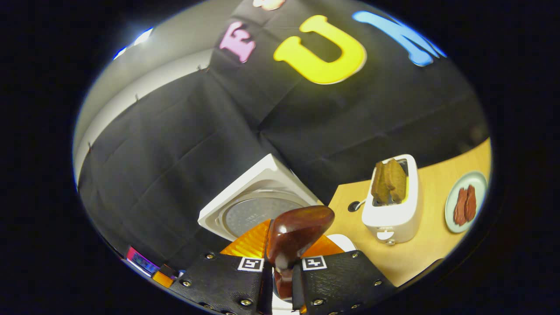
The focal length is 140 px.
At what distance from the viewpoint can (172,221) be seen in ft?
2.243

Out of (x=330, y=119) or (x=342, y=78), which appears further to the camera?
(x=330, y=119)

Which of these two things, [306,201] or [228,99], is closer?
[306,201]

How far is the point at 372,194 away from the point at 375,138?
0.298m

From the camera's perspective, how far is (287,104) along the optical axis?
1.732 ft

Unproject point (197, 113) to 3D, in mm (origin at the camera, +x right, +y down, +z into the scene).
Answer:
(-524, -329, 733)

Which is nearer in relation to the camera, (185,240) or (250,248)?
(250,248)

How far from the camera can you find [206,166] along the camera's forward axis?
839 millimetres

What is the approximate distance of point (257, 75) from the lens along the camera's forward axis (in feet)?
1.634

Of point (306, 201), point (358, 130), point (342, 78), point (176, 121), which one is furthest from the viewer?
point (176, 121)

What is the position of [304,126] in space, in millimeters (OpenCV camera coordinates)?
(94, -155, 549)

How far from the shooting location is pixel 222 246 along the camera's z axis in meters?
0.802

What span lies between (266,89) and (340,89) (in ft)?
0.994

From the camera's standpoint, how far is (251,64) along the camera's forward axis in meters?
0.477

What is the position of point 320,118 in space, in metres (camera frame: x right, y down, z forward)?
(0.150, -0.179, 0.506)

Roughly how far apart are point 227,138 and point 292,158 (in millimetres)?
383

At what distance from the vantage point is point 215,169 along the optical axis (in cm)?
86.2

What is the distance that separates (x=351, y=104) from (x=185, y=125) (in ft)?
3.123

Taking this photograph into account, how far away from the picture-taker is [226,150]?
0.770 metres

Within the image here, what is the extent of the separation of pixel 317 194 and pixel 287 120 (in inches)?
17.26

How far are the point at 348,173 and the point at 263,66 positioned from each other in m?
0.641

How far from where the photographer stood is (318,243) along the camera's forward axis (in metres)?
0.090

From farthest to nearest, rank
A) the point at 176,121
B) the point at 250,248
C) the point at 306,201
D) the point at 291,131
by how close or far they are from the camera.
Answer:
the point at 176,121, the point at 291,131, the point at 306,201, the point at 250,248
